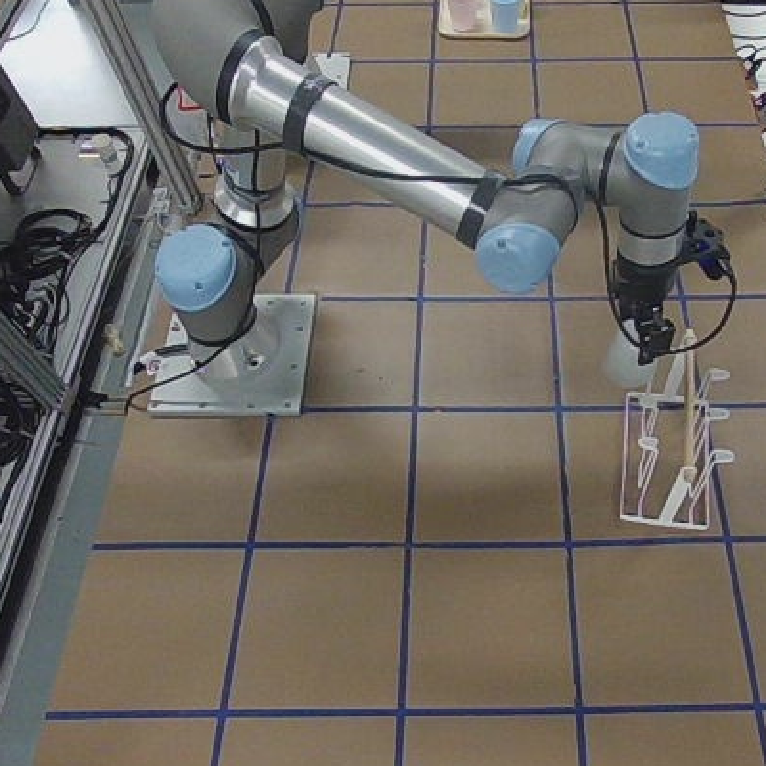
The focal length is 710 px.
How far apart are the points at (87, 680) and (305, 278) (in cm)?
75.4
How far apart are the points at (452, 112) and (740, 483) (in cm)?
102.5
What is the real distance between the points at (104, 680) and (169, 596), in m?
0.134
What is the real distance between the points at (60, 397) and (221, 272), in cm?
125.1
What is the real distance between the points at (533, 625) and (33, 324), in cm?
182.3
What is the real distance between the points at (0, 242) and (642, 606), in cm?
235.6
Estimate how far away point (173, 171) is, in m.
1.301
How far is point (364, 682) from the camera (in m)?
0.967
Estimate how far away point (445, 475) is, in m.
1.121
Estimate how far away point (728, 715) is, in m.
0.939
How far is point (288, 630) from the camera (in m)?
1.004
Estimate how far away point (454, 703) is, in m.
0.952
